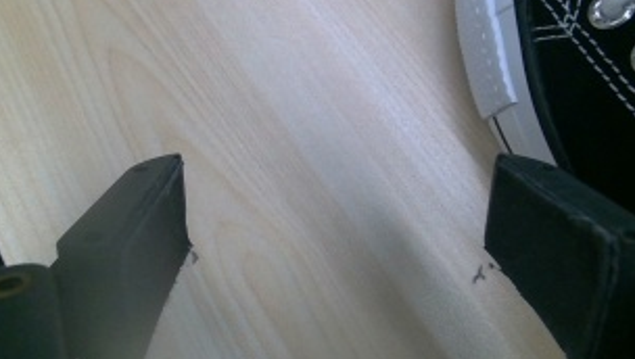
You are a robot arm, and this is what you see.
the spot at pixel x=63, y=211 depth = 16 cm.
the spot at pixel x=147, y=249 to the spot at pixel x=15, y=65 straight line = 14 cm.
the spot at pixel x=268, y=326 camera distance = 15 cm.
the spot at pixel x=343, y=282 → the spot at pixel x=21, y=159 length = 12 cm.
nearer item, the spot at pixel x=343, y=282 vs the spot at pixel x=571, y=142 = The spot at pixel x=571, y=142.
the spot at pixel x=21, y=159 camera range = 16 cm.
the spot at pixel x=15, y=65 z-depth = 17 cm.
